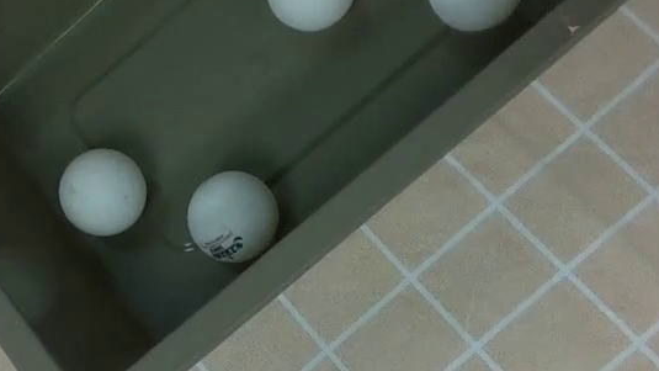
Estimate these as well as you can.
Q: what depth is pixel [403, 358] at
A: 0.480 m
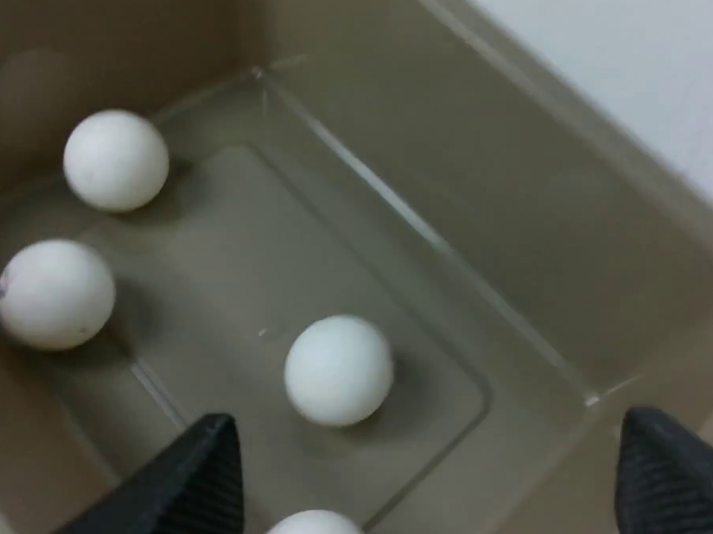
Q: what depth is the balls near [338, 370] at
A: 0.264 m
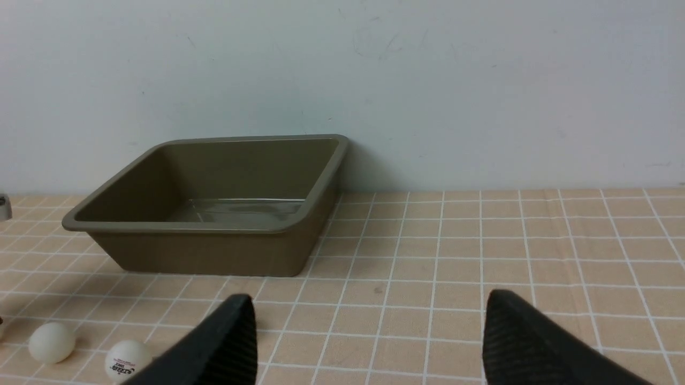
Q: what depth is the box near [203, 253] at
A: 0.552 m
